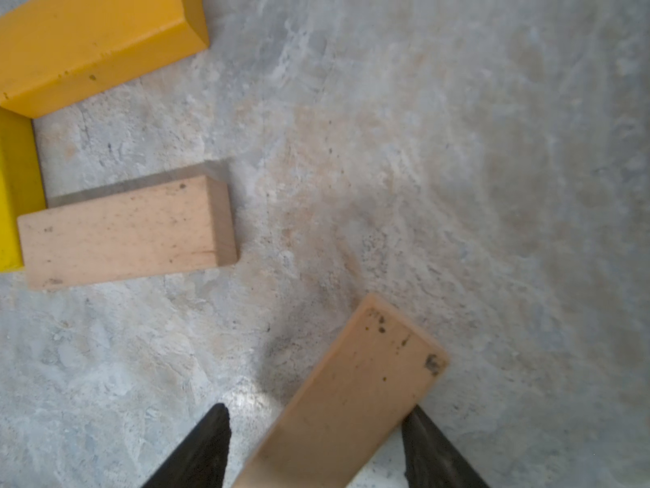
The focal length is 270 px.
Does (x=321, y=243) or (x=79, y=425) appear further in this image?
(x=79, y=425)

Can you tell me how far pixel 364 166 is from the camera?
0.329 feet

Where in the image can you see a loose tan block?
(355,392)

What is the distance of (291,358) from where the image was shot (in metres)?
0.106

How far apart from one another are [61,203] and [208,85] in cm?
8.8

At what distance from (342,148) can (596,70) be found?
77mm

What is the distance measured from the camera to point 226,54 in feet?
0.352

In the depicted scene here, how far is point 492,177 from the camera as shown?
0.094 m

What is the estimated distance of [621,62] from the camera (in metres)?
0.088

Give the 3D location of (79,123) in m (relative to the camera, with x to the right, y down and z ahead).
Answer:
(-0.109, -0.050, 0.119)

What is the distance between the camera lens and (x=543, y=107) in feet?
0.299

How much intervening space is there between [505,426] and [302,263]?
0.288 ft

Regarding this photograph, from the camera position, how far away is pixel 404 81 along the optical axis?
0.098m

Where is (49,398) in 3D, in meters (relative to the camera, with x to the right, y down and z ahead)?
(-0.140, 0.073, 0.127)

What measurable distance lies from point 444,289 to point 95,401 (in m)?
0.164

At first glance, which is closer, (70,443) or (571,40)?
(571,40)

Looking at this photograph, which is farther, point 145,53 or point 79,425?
point 79,425

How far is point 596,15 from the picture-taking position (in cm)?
8.9
